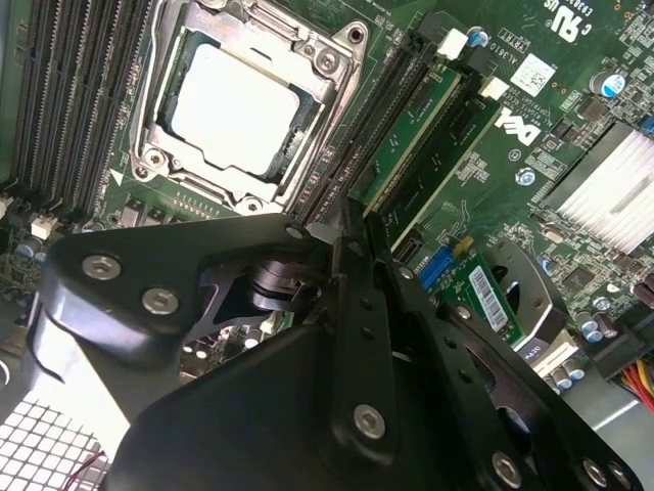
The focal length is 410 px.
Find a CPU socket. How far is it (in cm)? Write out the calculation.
Location: (250, 91)
Opposite edges: (145, 84), (335, 125)
Size in pixels = √((335 - 145)² + (125 - 84)²) = 194 px
Actual size ≈ 7.7 cm
Distance from the camera = focal length × actual size / size in pixels = 410 × 7.7 / 194 = 16.3 cm
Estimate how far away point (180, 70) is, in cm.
15.4
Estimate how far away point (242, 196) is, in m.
0.184
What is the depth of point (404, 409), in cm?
7.9
